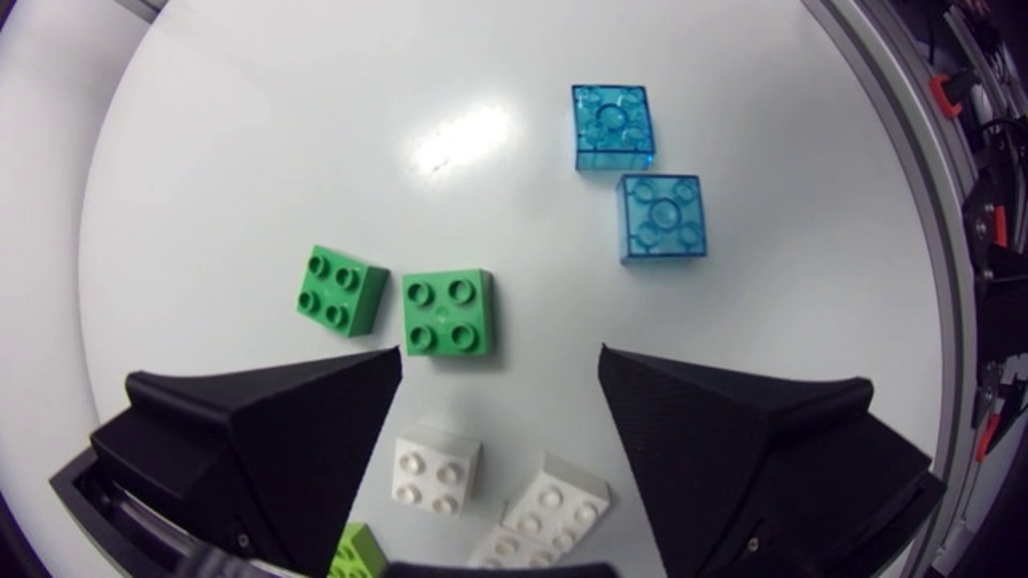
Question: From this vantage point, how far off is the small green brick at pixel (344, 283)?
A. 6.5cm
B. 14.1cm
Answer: B

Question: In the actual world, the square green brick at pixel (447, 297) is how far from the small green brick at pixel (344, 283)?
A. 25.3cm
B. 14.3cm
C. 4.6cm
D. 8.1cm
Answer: C

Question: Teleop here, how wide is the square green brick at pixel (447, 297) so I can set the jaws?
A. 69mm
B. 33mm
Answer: B

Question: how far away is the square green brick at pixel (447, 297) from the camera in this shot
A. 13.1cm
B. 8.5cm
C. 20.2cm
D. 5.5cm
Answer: A

